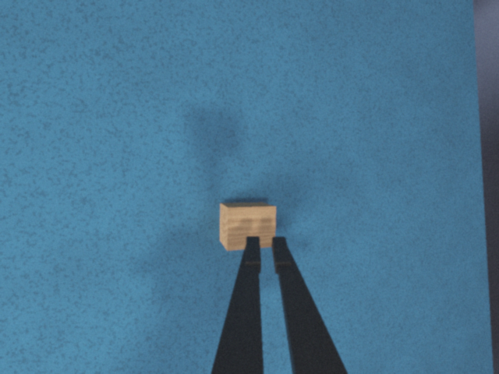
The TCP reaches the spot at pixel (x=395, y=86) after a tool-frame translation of 13 cm right, 8 cm up and 14 cm forward.
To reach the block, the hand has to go left.
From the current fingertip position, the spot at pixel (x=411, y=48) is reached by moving 15 cm right, 11 cm up and 16 cm forward.
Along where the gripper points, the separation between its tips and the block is 3 cm.
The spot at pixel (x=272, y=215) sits 4 cm from the gripper's fingertips.
